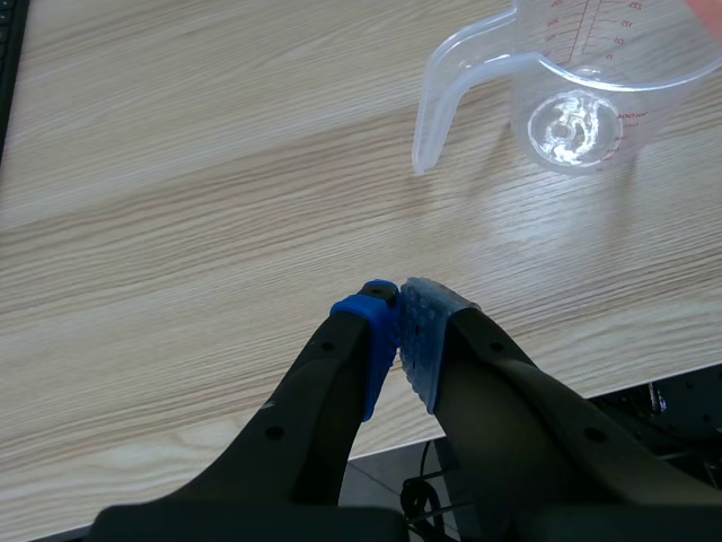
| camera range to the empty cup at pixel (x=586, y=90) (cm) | 17.7 |
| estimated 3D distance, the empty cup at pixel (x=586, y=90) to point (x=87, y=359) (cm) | 29.7 |
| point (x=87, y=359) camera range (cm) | 26.4 |
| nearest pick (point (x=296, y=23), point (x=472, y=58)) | point (x=472, y=58) |
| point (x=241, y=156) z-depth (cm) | 29.9 |
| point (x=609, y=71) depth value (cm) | 27.2 |
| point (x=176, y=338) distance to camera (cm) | 25.9 |
